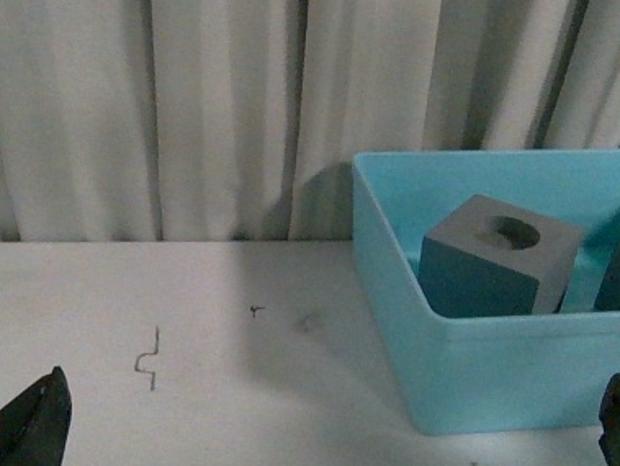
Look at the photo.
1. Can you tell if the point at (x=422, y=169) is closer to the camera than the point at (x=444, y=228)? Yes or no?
No.
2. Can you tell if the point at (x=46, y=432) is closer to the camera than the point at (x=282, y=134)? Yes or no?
Yes.
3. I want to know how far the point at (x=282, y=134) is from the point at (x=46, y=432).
About 49.3 centimeters.
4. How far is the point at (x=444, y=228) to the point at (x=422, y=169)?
About 10.5 centimeters.
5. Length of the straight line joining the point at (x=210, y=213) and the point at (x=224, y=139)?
About 8.0 centimeters.
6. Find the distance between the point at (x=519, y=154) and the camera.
About 59.1 centimeters.
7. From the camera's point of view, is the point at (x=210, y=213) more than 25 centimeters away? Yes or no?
Yes.
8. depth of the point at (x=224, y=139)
About 56.1 centimeters.
